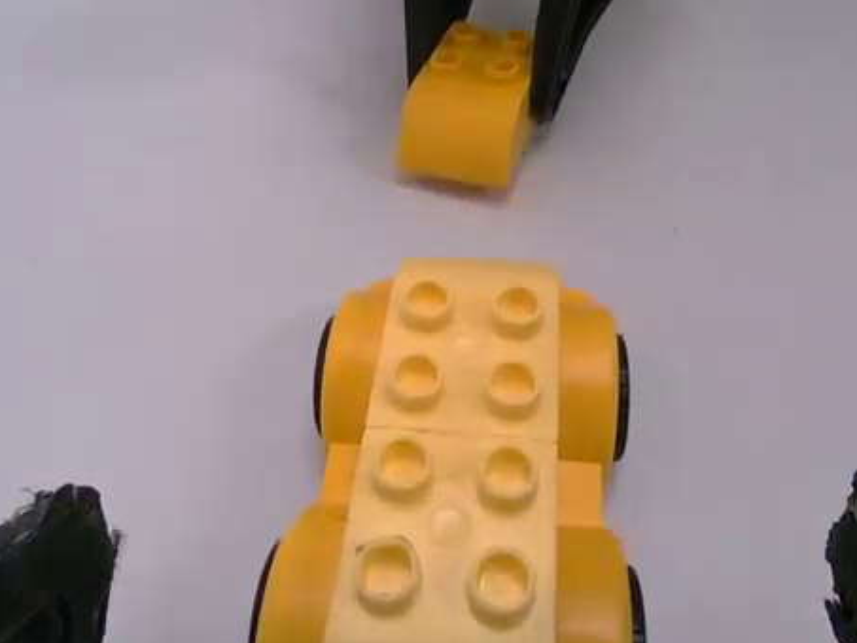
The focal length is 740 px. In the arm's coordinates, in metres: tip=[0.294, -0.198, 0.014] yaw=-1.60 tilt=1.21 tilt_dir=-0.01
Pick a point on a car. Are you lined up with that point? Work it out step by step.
Car: at (458, 456)
Going straight down, the gripper lands at: (473, 572)
Error right in the picture ≈ -0.003 m
Error up in the picture ≈ 0.019 m
Picture right, in the arm's axes = (cos(yaw), sin(yaw)) = (cos(-1.60), sin(-1.60)) = (-0.029, -1.000)
Picture up, in the arm's axes = (-sin(yaw), cos(yaw)) = (1.000, -0.029)
Move = error right · picture right + error up · picture up = -0.003 · (-0.029, -1.000) + 0.019 · (1.000, -0.029) = (0.019, 0.002) m
New position = tip + move = (0.294, -0.198) + (0.019, 0.002) = (0.313, -0.196) m
Length of the move = √(0.019² + 0.002²) = 0.019 m
Lined up (within 0.02 m)? 0.019 < 0.02, so yes
